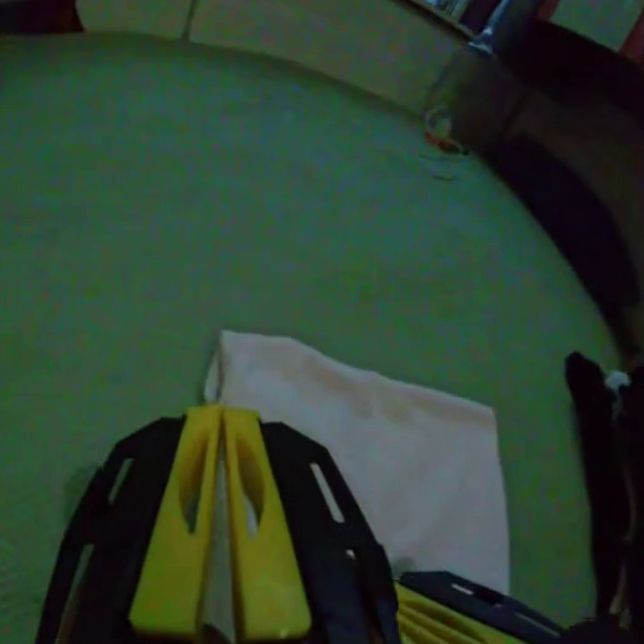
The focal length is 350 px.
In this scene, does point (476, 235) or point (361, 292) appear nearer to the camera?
point (361, 292)

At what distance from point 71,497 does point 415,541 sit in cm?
28.1

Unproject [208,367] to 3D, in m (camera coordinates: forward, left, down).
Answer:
(0.272, 0.091, 0.035)

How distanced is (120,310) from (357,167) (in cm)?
58.2

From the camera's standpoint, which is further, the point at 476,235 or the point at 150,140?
the point at 476,235

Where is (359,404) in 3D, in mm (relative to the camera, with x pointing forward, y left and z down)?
(312, -35, 72)

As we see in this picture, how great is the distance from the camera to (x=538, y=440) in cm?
44.1

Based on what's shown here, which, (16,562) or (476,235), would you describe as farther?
(476,235)

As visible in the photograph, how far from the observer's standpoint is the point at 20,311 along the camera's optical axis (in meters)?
0.223

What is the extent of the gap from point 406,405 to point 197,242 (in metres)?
0.271

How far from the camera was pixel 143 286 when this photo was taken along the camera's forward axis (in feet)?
0.960

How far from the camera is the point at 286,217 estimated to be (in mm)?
461

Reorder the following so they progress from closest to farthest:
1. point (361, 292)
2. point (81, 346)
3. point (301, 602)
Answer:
point (301, 602) < point (81, 346) < point (361, 292)

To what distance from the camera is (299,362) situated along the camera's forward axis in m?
0.307

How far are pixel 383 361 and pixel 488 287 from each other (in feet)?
1.233

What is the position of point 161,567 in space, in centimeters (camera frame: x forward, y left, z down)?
(5.3, 3.1, 4.9)

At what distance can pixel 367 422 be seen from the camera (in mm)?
305

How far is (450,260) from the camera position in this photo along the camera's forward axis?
61.4cm

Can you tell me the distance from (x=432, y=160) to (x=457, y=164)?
0.784ft

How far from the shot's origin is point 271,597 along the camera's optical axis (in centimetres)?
5.4

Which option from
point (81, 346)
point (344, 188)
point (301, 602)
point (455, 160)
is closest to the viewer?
point (301, 602)

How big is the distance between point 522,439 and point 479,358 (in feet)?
0.393

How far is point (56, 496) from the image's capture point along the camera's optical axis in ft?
0.524
